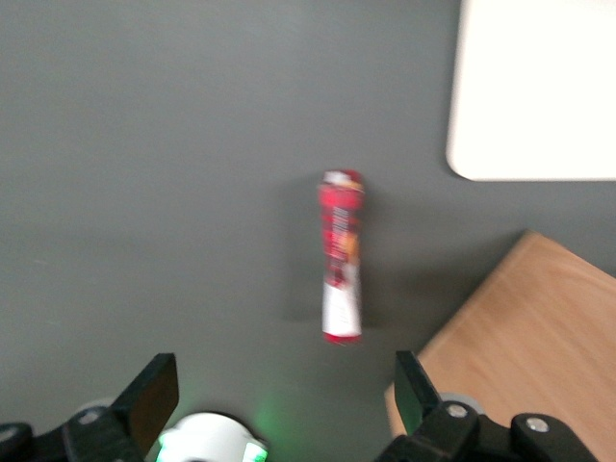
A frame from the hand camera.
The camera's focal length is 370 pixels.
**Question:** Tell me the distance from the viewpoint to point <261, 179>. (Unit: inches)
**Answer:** About 20.5 in

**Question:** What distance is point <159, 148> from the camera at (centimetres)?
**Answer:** About 51.4 cm

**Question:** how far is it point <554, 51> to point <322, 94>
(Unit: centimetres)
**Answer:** About 28.2 cm

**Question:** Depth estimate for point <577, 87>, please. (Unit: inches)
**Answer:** About 18.0 in

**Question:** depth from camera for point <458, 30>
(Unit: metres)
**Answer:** About 0.445 m

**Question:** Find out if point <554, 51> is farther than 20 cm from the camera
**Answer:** Yes

